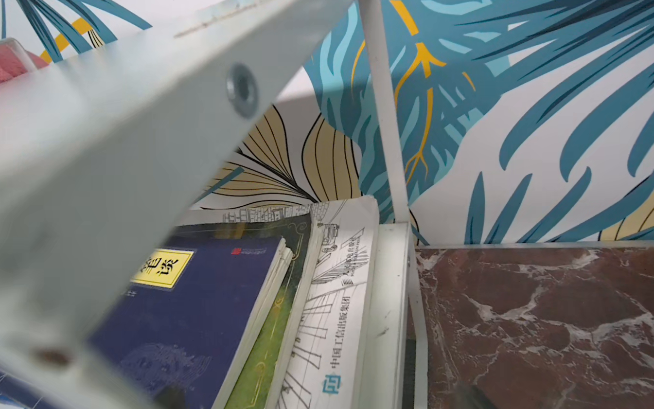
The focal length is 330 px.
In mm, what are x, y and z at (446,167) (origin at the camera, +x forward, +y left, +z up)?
(433, -154, 44)

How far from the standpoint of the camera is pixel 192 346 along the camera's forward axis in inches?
7.26

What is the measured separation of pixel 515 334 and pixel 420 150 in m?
0.22

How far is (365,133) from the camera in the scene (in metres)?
0.43

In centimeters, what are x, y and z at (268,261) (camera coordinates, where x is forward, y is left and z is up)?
(21.0, 3.8, -3.5)

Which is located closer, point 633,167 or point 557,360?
point 557,360

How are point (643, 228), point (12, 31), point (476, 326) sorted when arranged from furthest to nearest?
point (12, 31) → point (643, 228) → point (476, 326)

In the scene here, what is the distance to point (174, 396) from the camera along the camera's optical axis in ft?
0.29

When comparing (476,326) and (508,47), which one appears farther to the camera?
(476,326)

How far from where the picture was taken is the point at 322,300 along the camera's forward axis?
8.36 inches

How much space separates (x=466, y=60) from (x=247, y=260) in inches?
12.01

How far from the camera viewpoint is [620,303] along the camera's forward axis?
354 mm

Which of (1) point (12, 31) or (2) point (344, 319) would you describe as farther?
(1) point (12, 31)

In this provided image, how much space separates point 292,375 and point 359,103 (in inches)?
12.47

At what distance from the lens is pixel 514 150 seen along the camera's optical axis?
1.318 feet

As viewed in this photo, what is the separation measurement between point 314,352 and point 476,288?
0.30 meters

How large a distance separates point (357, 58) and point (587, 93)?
243mm

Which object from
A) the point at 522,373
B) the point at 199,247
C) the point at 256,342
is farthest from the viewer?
the point at 522,373

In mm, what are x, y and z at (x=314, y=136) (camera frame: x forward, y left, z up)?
(451, 18, 86)

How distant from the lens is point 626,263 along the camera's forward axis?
0.39 m

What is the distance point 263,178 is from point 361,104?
190 mm

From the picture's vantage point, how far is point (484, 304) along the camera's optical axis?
391mm

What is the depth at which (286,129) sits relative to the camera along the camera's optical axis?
0.46m
